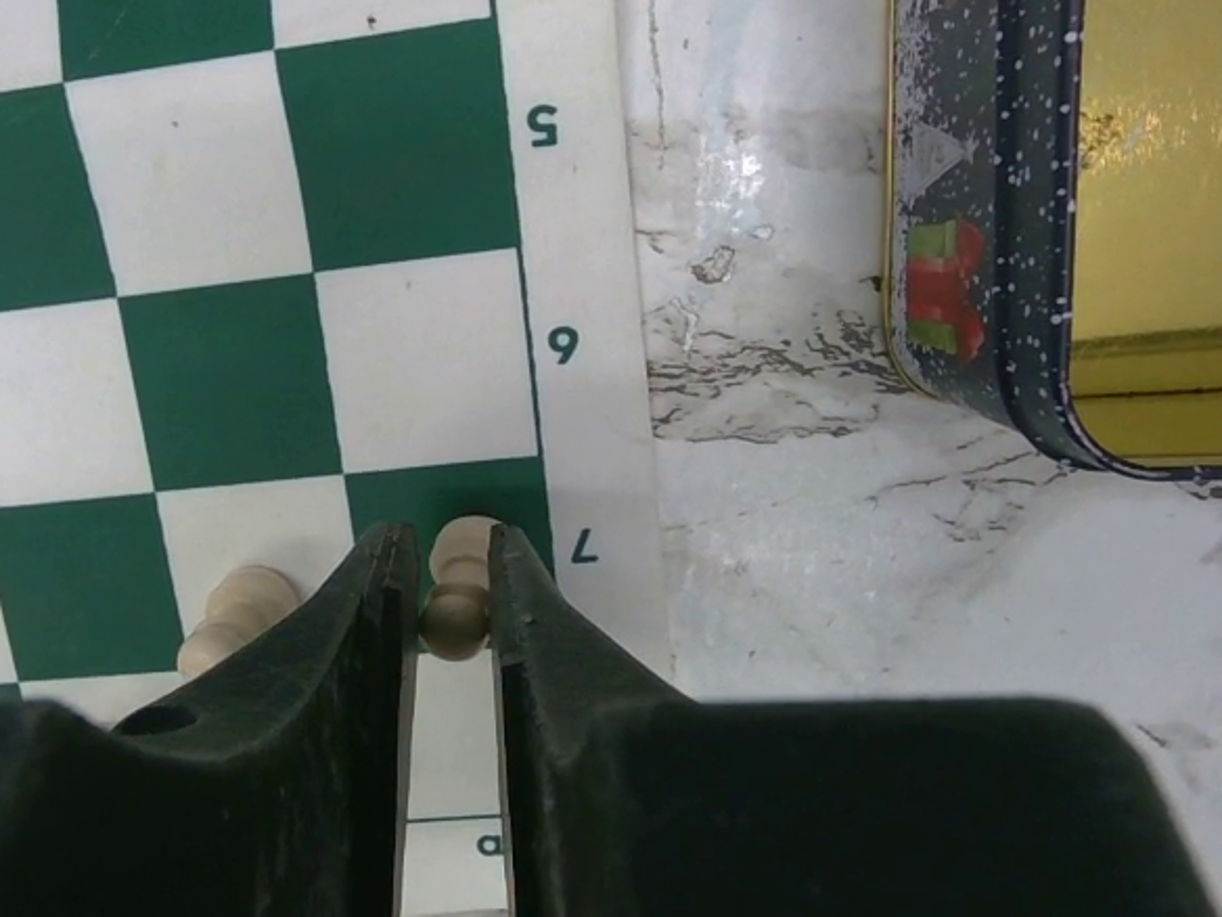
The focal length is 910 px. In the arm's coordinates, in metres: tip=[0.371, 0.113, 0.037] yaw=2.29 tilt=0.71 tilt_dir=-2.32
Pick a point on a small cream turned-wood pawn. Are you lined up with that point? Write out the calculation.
Small cream turned-wood pawn: at (254, 599)
Going straight down, the gripper lands at: (454, 538)
Offset right in the image ≈ -0.039 m
Offset up in the image ≈ -0.017 m
Image right, in the arm's axes = (cos(yaw), sin(yaw)) = (cos(2.29), sin(2.29)) = (-0.659, 0.752)
Image up, in the arm's axes = (-sin(yaw), cos(yaw)) = (-0.752, -0.659)
Move = offset right · image right + offset up · image up = -0.039 · (-0.659, 0.752) + (-0.017) · (-0.752, -0.659) = (0.038, -0.018) m
Target = tip + move = (0.371, 0.113) + (0.038, -0.018) = (0.409, 0.095) m
Distance to move = √(0.038² + (-0.018)²) = 0.042 m
Lined up (within 0.02 m)? 0.042 ≥ 0.02, so no
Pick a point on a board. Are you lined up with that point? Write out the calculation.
Board: at (118, 287)
Going straight down, the gripper lands at: (454, 538)
Offset right in the image ≈ -0.062 m
Offset up in the image ≈ 0.041 m
Image right, in the arm's axes = (cos(yaw), sin(yaw)) = (cos(2.29), sin(2.29)) = (-0.659, 0.752)
Image up, in the arm's axes = (-sin(yaw), cos(yaw)) = (-0.752, -0.659)
Move = offset right · image right + offset up · image up = -0.062 · (-0.659, 0.752) + 0.041 · (-0.752, -0.659) = (0.010, -0.074) m
Target = tip + move = (0.371, 0.113) + (0.010, -0.074) = (0.381, 0.039) m
Distance to move = √(0.010² + (-0.074)²) = 0.075 m
Lined up (within 0.02 m)? 0.075 ≥ 0.02, so no
